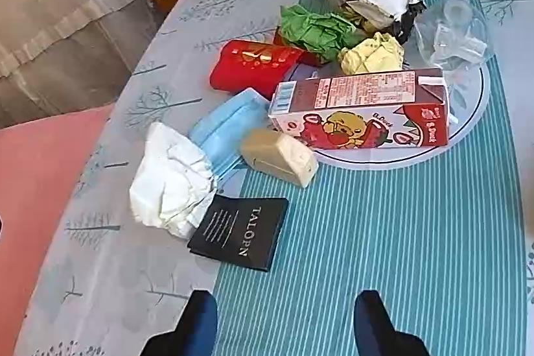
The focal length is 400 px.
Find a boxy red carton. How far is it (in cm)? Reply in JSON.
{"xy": [393, 107], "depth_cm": 27.5}
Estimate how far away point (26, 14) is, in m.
1.194
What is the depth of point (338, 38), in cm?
37.0
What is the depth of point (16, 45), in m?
1.321
